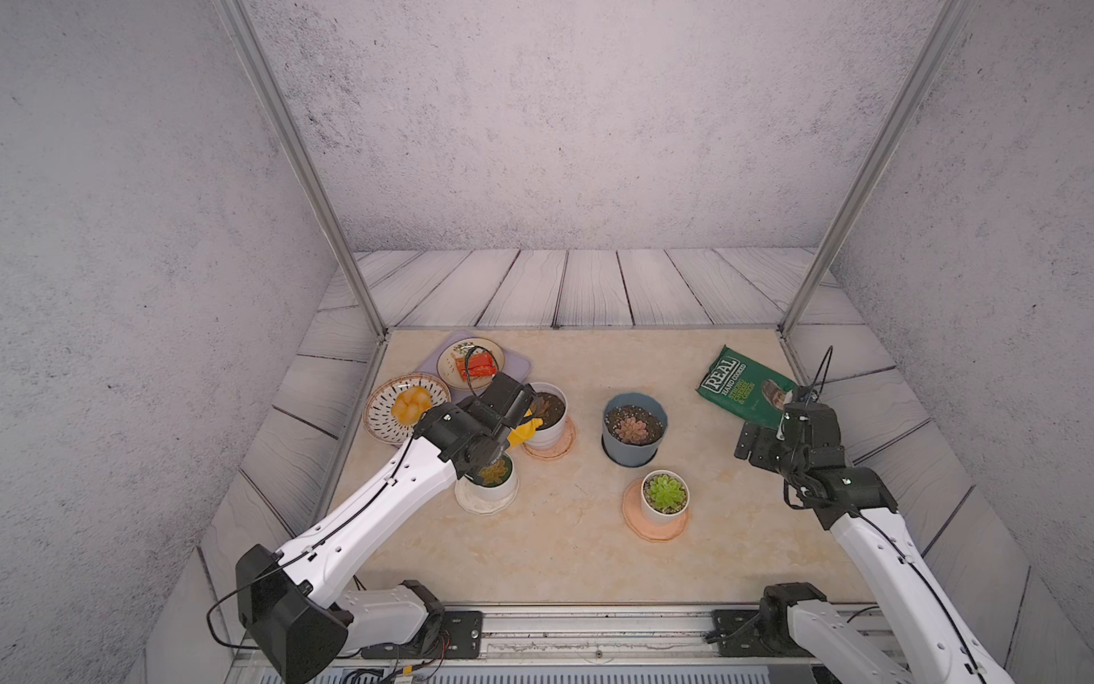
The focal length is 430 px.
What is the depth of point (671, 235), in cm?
104.6
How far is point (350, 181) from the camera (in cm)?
94.5
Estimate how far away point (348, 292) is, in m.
1.128
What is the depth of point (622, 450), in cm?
85.0
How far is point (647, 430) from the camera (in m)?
0.914
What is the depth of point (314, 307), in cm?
96.0
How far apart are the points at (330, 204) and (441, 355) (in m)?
0.428
